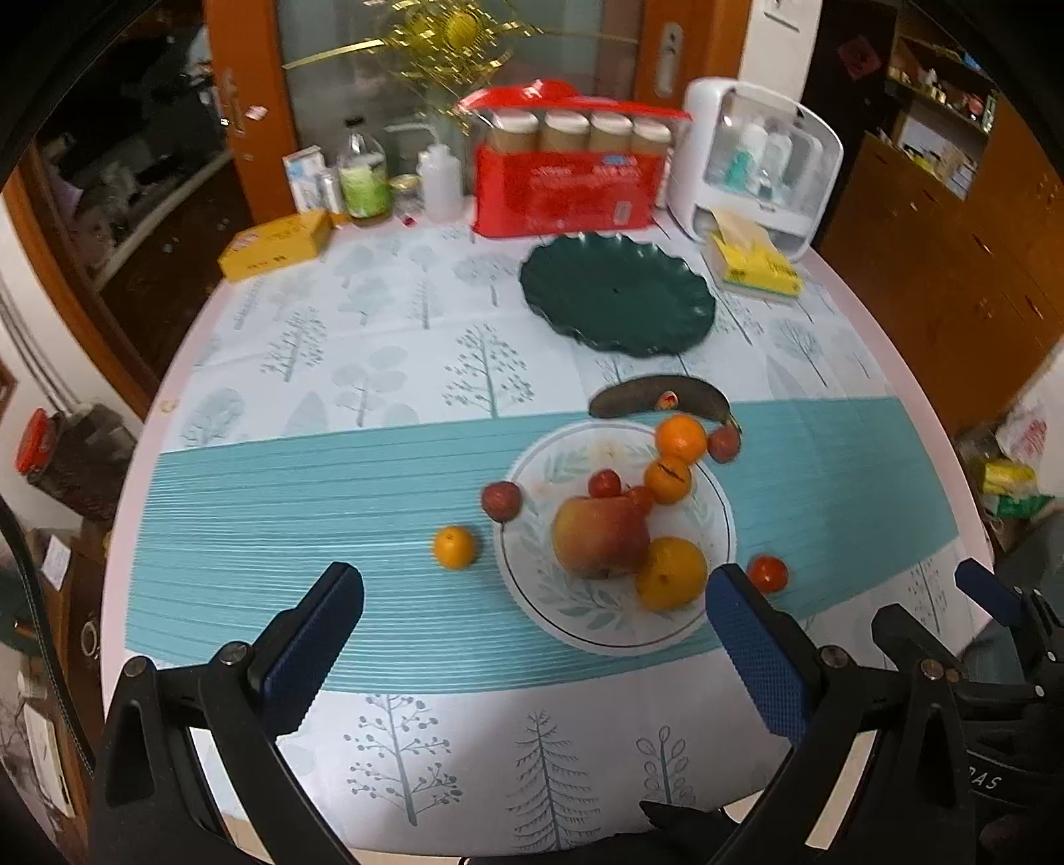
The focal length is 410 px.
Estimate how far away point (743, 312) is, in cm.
48.1
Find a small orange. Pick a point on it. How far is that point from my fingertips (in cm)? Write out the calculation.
Where the fingertips would meet: pixel (528, 557), depth ~ 13.1 cm
Small orange: pixel (666, 476), depth ~ 30.9 cm
Ahead = object depth - fingertip depth = 30.9 - 13.1 = 17.8 cm
Right of the fingertips ~ 10.8 cm
Down from the fingertips ~ -1.5 cm
Straight-line distance = sqrt(ahead**2 + right**2 + down**2) = sqrt(17.8**2 + 10.8**2 + (-1.5)**2) = 20.9 cm
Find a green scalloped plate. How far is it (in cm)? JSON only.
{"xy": [611, 293], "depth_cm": 46.8}
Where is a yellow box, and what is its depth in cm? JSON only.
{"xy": [293, 238], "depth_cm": 48.5}
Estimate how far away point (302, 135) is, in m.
0.47
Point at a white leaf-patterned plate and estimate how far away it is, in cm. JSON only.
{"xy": [600, 617], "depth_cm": 28.2}
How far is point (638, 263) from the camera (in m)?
0.51
